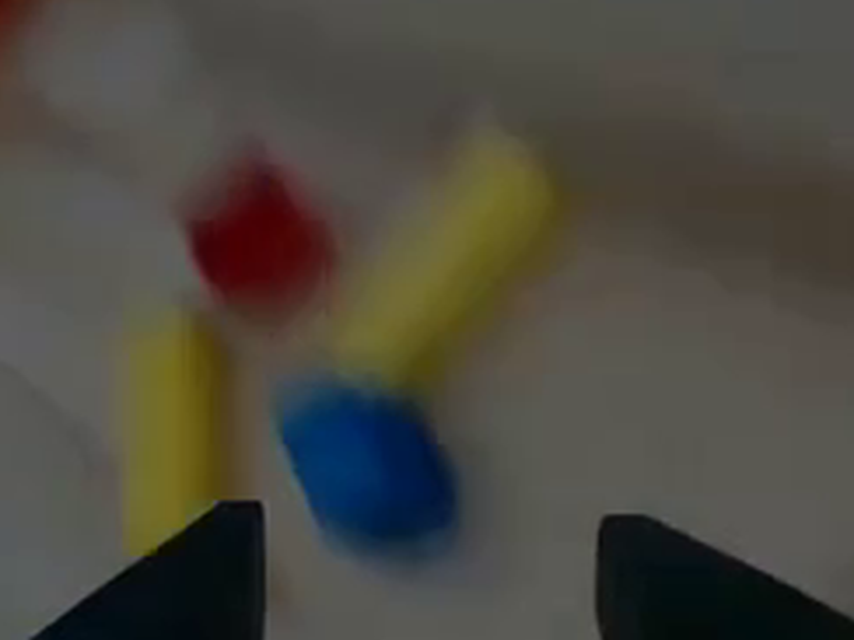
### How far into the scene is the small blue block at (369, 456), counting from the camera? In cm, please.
It's roughly 23.7 centimeters from the lens.

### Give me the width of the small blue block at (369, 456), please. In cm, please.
The small blue block at (369, 456): about 3.1 centimeters.

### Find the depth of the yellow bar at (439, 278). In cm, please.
Somewhere near 26.8 centimeters.

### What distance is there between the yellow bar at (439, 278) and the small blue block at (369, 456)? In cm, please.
Best guess: 5.3 centimeters.

